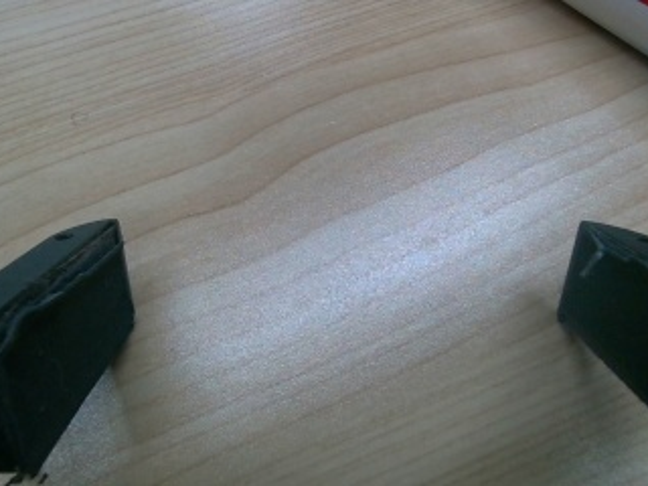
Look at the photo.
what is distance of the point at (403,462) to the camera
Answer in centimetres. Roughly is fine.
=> The depth of the point at (403,462) is 9 cm.
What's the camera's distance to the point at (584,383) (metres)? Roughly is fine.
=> The camera is separated from the point at (584,383) by 0.10 m.
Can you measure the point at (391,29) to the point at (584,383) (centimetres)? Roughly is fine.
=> The vector from the point at (391,29) to the point at (584,383) has a length of 11 cm.
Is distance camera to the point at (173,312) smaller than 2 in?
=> No.
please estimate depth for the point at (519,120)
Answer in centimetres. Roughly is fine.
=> The camera is separated from the point at (519,120) by 12 cm.
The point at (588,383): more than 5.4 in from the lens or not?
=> No.
